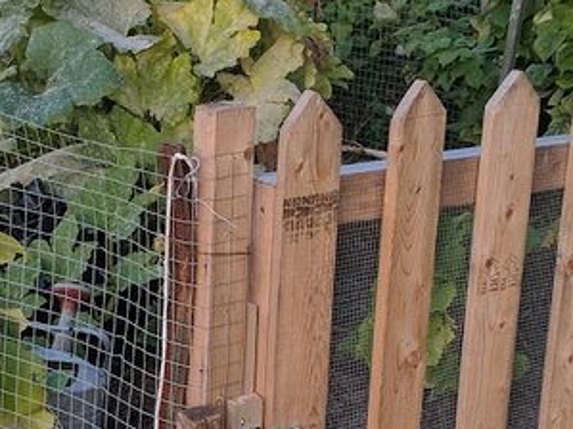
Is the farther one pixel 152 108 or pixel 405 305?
pixel 152 108

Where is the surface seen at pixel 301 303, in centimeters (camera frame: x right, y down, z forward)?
(3, 16, 243)

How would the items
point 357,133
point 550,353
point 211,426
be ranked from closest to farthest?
point 211,426 < point 550,353 < point 357,133

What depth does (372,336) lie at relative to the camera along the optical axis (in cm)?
262

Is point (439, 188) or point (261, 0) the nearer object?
point (439, 188)

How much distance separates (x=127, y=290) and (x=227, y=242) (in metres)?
0.66

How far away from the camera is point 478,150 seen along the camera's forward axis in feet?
8.82

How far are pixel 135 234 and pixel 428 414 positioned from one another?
719 mm

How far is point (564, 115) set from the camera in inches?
154

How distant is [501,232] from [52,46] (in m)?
1.09

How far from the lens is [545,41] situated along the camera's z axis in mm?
3969

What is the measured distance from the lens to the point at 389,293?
8.42ft

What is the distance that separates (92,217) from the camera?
2855 millimetres

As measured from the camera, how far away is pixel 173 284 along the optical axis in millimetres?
2450

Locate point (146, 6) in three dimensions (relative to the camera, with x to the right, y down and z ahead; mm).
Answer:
(-331, -493, 3305)

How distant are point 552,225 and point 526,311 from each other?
0.19m

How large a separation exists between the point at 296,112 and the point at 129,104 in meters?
0.88

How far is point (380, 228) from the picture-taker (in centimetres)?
256

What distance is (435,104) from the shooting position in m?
2.51

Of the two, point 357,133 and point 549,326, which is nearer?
point 549,326

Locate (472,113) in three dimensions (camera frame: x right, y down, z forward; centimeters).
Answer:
(63, -34, 486)

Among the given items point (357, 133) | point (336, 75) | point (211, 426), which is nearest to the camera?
point (211, 426)

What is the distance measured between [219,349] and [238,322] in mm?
57
